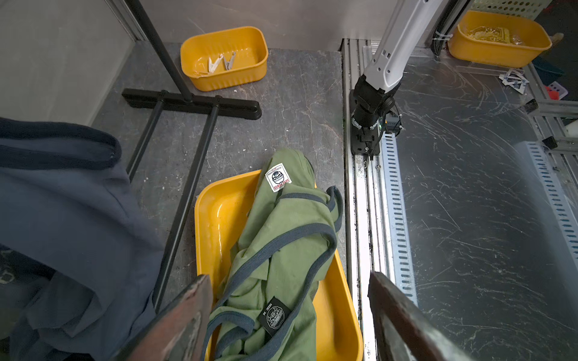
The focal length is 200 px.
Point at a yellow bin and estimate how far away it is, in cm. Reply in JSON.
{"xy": [243, 40], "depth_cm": 65.1}
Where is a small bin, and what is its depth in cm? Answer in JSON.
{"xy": [510, 55], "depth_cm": 59.4}
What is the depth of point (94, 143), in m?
0.196
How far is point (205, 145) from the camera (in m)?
0.503
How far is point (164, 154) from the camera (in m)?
0.523
